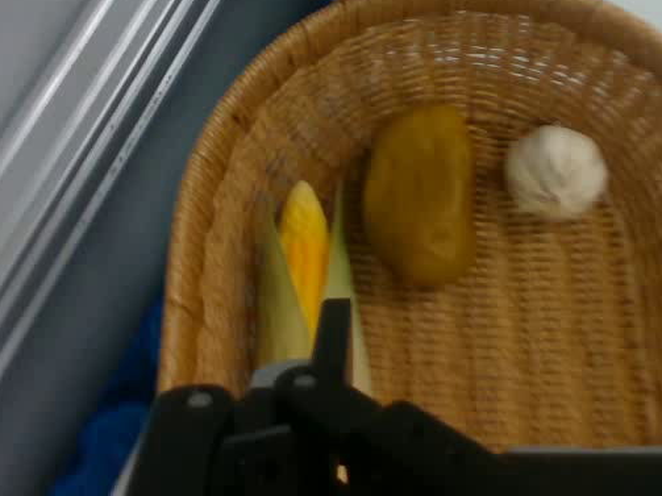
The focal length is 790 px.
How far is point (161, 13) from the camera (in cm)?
54.9
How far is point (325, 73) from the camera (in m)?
0.410
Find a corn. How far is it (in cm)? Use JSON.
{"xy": [305, 261], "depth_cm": 37.5}
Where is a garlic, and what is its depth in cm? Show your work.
Location: (556, 171)
Opposite edges: (512, 196), (599, 150)
Span in pixels = sqrt((599 - 512)**2 + (196 - 150)**2) = 98 px
Real span ~ 4.7 cm
Distance = focal length * real span / span in pixels = 790 * 4.7 / 98 = 37.9 cm
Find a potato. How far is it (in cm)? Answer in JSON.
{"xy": [420, 194], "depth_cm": 37.1}
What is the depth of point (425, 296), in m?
0.402
